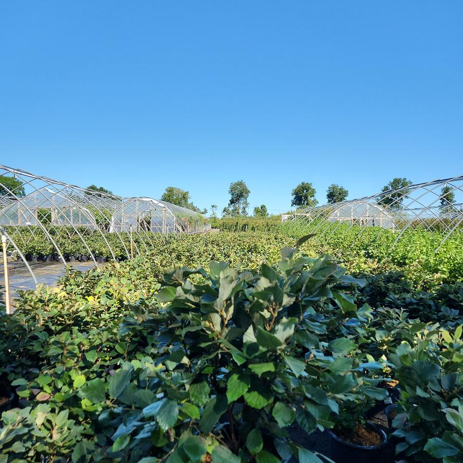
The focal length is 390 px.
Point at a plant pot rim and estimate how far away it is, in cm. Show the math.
Pixel: (359, 446)
Edges: (334, 440), (387, 438)
Apparent span = √((387 − 334)² + (440 − 438)²) = 53 px
Real span ≈ 24.1 cm
Depth = focal length × real span / apparent span = 390 × 24.1 / 53 = 177.3 cm
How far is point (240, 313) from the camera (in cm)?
119.1
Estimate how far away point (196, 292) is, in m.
1.17
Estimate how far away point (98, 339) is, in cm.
182.1
